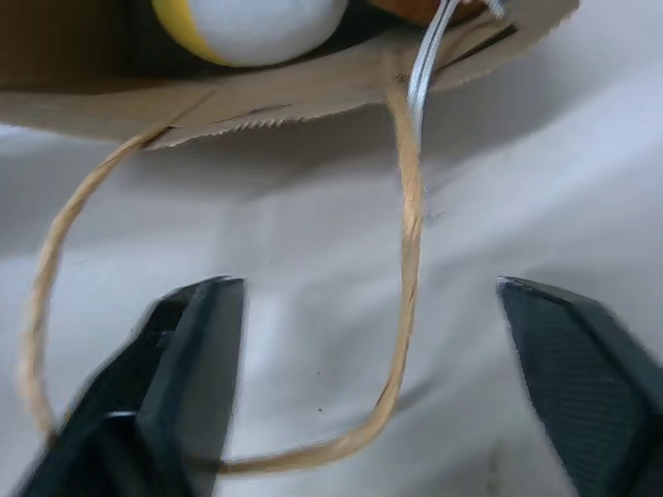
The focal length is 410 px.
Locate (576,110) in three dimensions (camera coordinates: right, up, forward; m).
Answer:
(0.092, 0.051, 0.148)

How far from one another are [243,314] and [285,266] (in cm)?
4.8

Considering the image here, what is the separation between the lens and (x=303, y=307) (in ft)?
0.435

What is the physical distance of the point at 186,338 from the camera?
6.5 centimetres

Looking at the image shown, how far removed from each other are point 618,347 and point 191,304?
0.237ft

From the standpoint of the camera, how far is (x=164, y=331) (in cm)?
6.6

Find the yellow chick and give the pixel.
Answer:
(248, 16)

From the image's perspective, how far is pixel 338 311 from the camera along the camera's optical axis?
0.422 ft

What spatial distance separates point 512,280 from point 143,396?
8.4 cm

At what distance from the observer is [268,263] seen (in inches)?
5.63

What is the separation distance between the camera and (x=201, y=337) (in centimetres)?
6.7

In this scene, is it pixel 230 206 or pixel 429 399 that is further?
pixel 230 206

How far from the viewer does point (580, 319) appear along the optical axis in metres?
0.071

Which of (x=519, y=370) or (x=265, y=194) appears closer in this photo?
(x=519, y=370)

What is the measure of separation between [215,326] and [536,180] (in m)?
0.120

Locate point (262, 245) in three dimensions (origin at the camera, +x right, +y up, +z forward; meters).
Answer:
(-0.023, 0.000, 0.146)

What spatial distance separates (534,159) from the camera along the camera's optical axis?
14.3 centimetres
